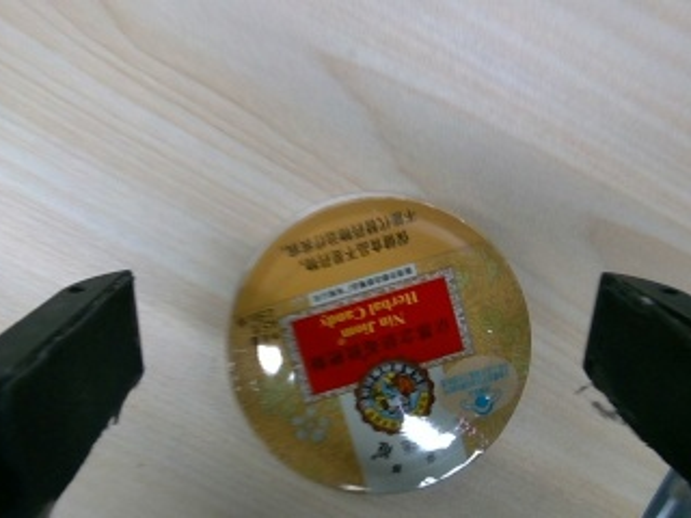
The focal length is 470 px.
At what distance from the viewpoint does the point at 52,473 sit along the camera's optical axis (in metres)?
0.062

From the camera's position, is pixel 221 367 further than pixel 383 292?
Yes

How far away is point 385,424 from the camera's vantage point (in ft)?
0.358

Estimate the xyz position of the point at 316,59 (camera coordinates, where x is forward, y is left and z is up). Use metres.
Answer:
(0.124, 0.008, 0.053)

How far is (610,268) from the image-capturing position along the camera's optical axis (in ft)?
0.444

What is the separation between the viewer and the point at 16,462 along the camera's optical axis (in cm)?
5.5

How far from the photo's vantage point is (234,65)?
0.122m

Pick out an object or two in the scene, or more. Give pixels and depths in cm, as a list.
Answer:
- round gold tin [378,344]: 10.7 cm

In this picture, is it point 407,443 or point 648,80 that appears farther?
point 648,80

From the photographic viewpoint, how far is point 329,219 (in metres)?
0.104

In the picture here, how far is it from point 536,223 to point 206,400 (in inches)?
4.09

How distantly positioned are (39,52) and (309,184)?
3.08 inches

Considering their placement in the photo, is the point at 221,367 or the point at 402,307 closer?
the point at 402,307

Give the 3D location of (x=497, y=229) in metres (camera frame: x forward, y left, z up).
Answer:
(0.132, -0.042, 0.008)

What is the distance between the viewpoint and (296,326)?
105mm

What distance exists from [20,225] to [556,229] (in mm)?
146

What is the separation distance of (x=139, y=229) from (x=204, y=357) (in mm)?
39

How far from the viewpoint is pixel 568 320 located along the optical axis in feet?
0.444
